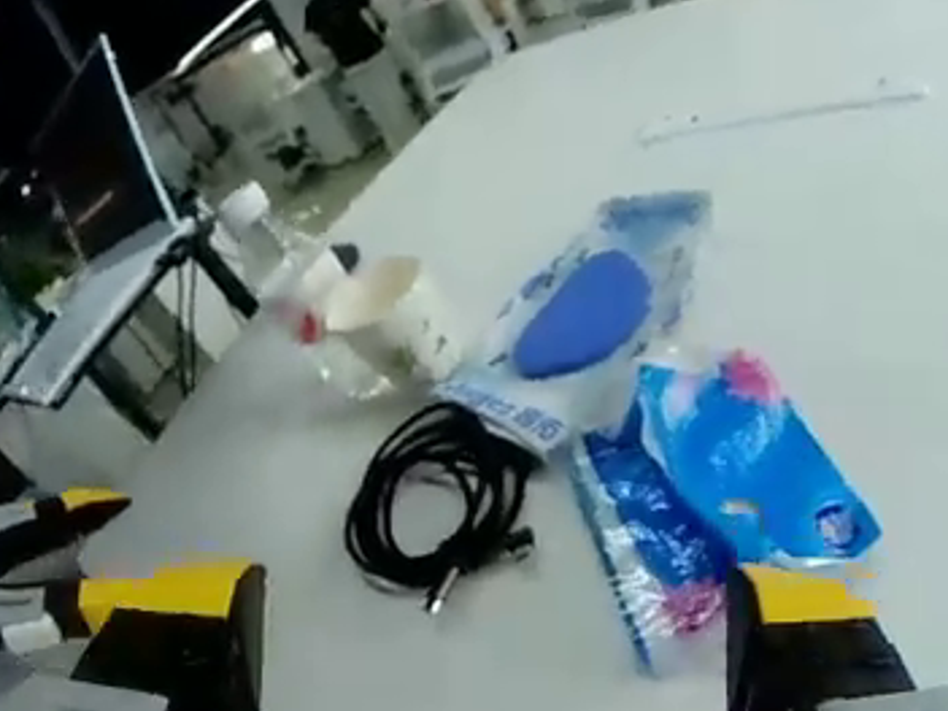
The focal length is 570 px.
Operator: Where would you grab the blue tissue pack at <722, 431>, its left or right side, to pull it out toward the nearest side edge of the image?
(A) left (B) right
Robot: B
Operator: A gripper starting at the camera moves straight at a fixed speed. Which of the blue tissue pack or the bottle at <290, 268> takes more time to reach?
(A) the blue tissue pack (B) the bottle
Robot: B
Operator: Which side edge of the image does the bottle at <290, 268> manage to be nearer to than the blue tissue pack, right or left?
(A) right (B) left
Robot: B
